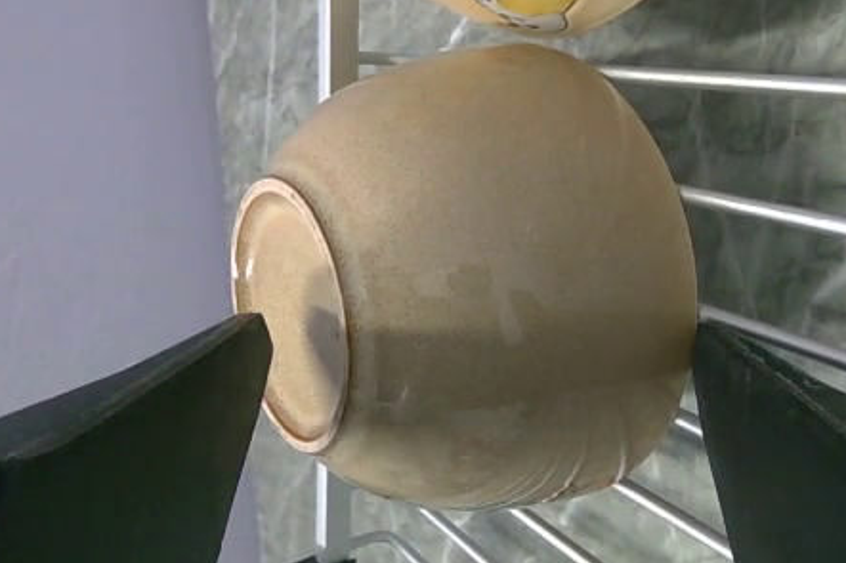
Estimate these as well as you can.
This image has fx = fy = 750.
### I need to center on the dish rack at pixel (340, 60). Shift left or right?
The lateral correction needed for the dish rack at pixel (340, 60) is to the left.

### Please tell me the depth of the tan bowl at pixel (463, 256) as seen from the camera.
The camera sees the tan bowl at pixel (463, 256) at a depth of 130 mm.

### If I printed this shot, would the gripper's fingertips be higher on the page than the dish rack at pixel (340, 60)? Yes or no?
No.

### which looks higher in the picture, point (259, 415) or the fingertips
The fingertips are higher in the picture.

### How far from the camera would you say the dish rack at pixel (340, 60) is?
From where the picture was taken, the dish rack at pixel (340, 60) is about 213 mm away.

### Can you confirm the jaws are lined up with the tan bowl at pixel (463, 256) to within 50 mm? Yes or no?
Yes

